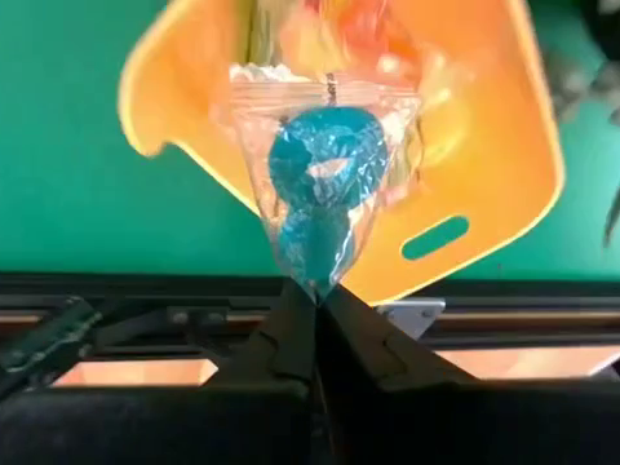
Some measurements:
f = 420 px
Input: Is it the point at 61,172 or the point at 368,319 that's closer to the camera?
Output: the point at 368,319
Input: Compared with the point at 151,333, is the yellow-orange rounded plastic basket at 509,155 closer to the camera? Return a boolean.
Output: true
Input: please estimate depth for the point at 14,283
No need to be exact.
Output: about 214 mm
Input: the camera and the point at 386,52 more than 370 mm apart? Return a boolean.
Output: false
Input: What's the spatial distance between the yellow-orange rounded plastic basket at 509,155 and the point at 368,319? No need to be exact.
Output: about 125 mm
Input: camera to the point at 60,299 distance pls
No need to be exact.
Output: about 219 mm
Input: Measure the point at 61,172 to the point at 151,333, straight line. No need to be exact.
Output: about 110 mm
